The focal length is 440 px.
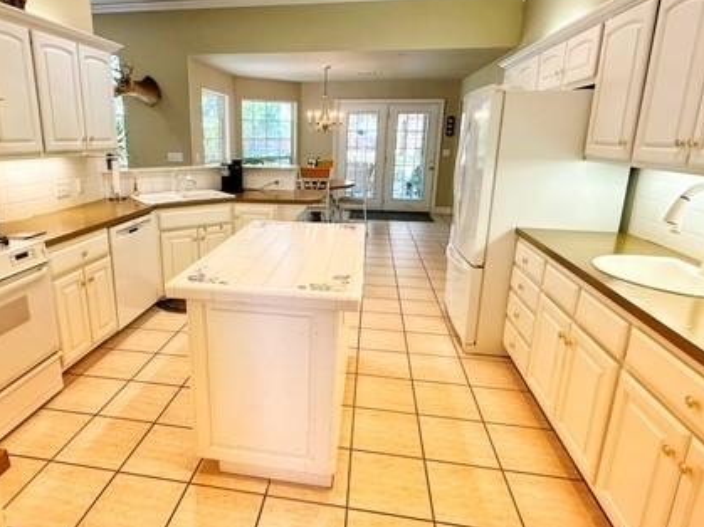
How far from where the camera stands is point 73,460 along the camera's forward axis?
1.89 metres

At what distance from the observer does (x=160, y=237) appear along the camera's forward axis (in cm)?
341

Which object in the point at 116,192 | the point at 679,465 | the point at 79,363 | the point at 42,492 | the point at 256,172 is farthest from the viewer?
the point at 256,172

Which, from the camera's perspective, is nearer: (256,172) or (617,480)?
(617,480)

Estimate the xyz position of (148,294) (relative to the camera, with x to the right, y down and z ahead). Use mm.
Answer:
(-1643, 244, 3313)

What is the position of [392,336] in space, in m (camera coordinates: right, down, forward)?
(0.27, 0.53, 3.37)

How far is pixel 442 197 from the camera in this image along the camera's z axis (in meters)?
8.31

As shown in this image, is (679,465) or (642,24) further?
(642,24)

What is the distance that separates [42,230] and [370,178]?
6574 millimetres

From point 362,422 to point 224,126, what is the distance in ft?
18.5

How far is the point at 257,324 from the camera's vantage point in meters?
1.69

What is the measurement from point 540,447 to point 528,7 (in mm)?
3993

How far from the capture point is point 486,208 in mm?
2886

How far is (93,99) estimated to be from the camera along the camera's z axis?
282 cm

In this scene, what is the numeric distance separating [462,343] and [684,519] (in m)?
1.83

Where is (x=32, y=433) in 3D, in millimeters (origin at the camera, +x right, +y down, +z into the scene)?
(-1601, 850, 2017)

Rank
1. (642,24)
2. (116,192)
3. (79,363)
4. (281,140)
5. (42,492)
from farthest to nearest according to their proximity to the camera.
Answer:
(281,140) → (116,192) → (79,363) → (642,24) → (42,492)

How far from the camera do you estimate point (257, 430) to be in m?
1.83

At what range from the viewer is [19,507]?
1628 mm

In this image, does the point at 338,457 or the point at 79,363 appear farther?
the point at 79,363

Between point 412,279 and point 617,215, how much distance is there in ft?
6.96

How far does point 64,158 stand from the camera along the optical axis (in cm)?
294

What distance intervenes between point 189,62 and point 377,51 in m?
2.11
